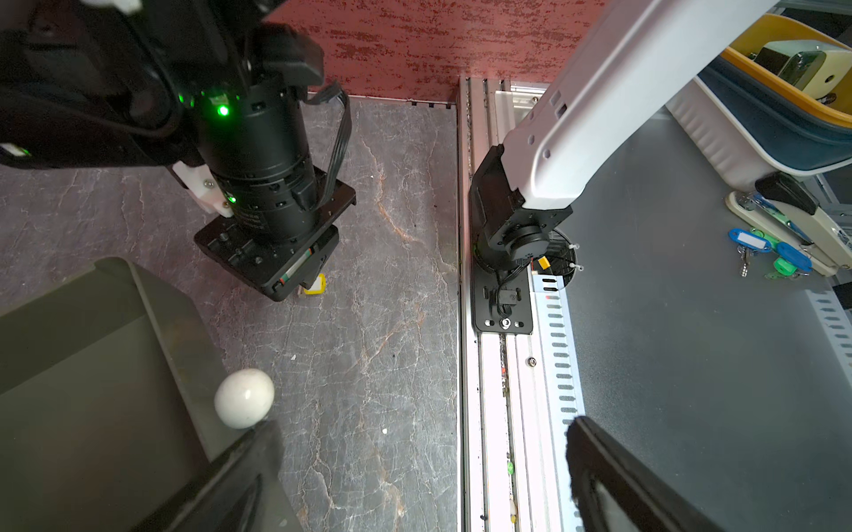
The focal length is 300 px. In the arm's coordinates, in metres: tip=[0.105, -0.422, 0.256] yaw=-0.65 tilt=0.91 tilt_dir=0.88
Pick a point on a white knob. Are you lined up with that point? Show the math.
White knob: pixel (245, 397)
Where the gripper would land if lowered vertically: (411, 419)
Offset right in the image ≈ -0.089 m
Offset up in the image ≈ 0.013 m
Image right, in the arm's axes = (cos(yaw), sin(yaw)) = (cos(-0.65), sin(-0.65)) = (0.796, -0.605)
Image up, in the arm's axes = (-sin(yaw), cos(yaw)) = (0.605, 0.796)
Move = offset right × image right + offset up × image up = -0.089 × (0.796, -0.605) + 0.013 × (0.605, 0.796) = (-0.063, 0.064) m
New position = tip + move = (0.105, -0.422) + (-0.063, 0.064) = (0.042, -0.358) m
Length of the move = √((-0.063)² + 0.064²) = 0.090 m
Lined up (within 0.02 m)? 0.090 ≥ 0.02, so no
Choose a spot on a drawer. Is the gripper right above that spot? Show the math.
Drawer: pixel (160, 322)
Where the gripper would land if lowered vertically: (411, 419)
Offset right in the image ≈ -0.132 m
Offset up in the image ≈ 0.044 m
Image right, in the arm's axes = (cos(yaw), sin(yaw)) = (cos(-0.65), sin(-0.65)) = (0.796, -0.605)
Image up, in the arm's axes = (-sin(yaw), cos(yaw)) = (0.605, 0.796)
Move = offset right × image right + offset up × image up = -0.132 × (0.796, -0.605) + 0.044 × (0.605, 0.796) = (-0.078, 0.115) m
New position = tip + move = (0.105, -0.422) + (-0.078, 0.115) = (0.027, -0.307) m
Length of the move = √((-0.078)² + 0.115²) = 0.139 m
Lined up (within 0.02 m)? 0.139 ≥ 0.02, so no
